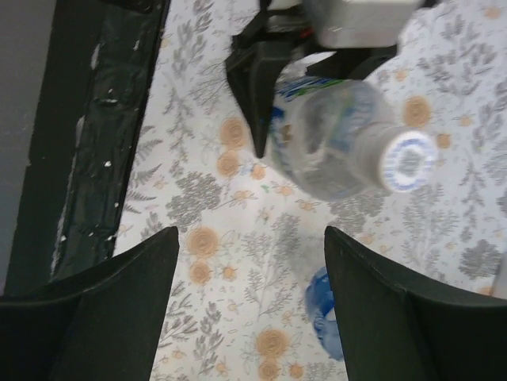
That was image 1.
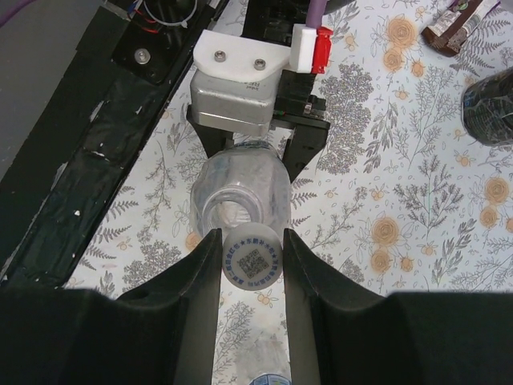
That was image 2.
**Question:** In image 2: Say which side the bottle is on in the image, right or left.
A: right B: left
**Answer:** A

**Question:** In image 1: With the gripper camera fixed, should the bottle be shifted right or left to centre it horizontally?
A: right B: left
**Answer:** B

